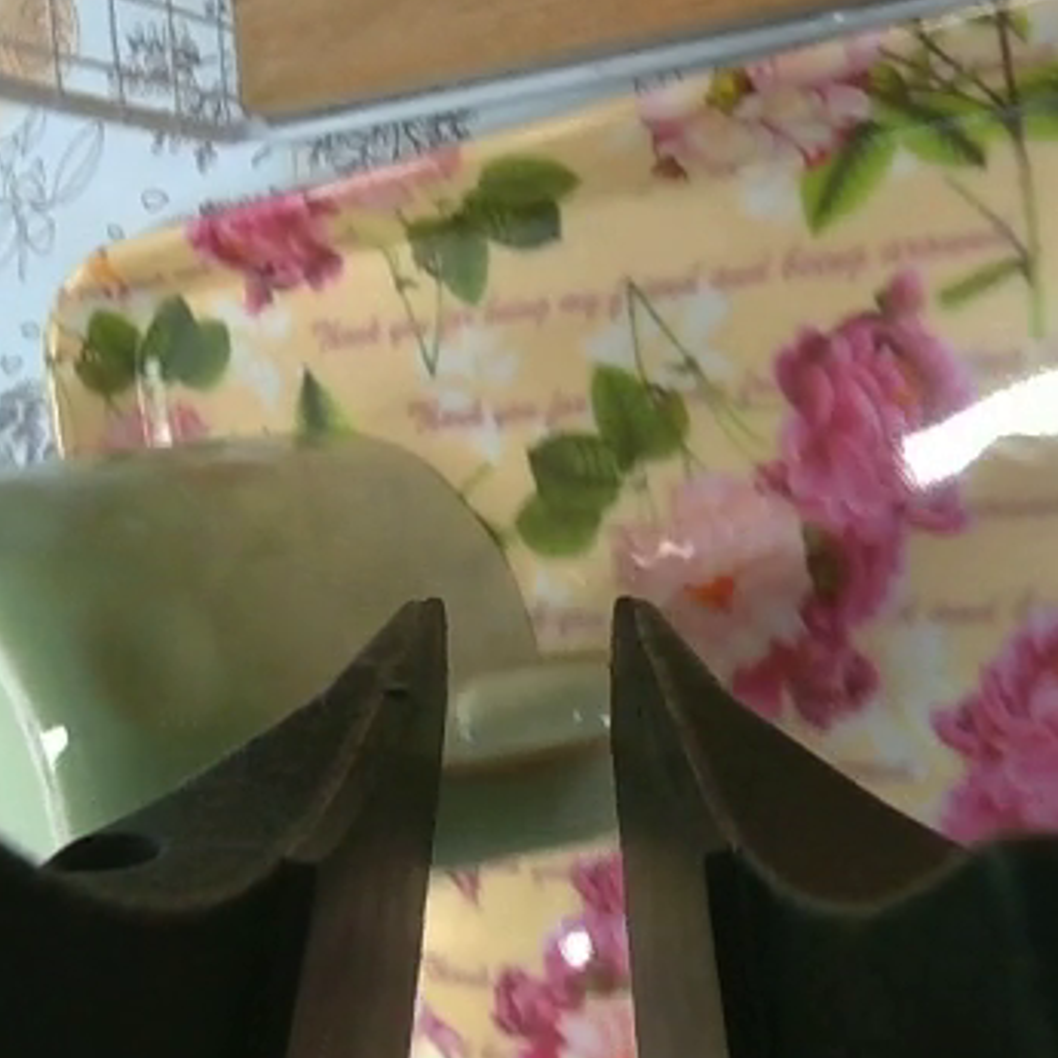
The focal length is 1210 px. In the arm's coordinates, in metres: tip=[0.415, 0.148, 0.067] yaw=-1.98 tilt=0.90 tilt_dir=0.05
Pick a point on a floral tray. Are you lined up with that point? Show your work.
Floral tray: at (1022, 369)
Where the gripper would land, going straight down: (680, 570)
Offset right in the picture: about 0.050 m
Offset up in the picture: about 0.031 m
Picture right, in the arm's axes = (cos(yaw), sin(yaw)) = (cos(-1.98), sin(-1.98)) = (-0.398, -0.917)
Picture up, in the arm's axes = (-sin(yaw), cos(yaw)) = (0.917, -0.398)
Move = offset right * picture right + offset up * picture up = 0.050 * (-0.398, -0.917) + 0.031 * (0.917, -0.398) = (0.009, -0.058) m
Goal = tip + move = (0.415, 0.148) + (0.009, -0.058) = (0.424, 0.090) m
Length of the move = sqrt(0.009^2 + (-0.058)^2) = 0.059 m
Lined up (within 0.02 m)? 0.059 >= 0.02, so no
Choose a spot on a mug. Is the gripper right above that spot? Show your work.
Mug: at (16, 657)
Where the gripper would land, going straight down: (680, 570)
Offset right in the picture: about -0.043 m
Offset up in the picture: about 0.000 m
Picture right, in the arm's axes = (cos(yaw), sin(yaw)) = (cos(-1.98), sin(-1.98)) = (-0.398, -0.917)
Picture up, in the arm's axes = (-sin(yaw), cos(yaw)) = (0.917, -0.398)
Move = offset right * picture right + offset up * picture up = -0.043 * (-0.398, -0.917) + 0.000 * (0.917, -0.398) = (0.017, 0.039) m
Goal = tip + move = (0.415, 0.148) + (0.017, 0.039) = (0.432, 0.187) m
Length of the move = sqrt(0.017^2 + 0.039^2) = 0.043 m
Lined up (within 0.02 m)? 0.043 >= 0.02, so no
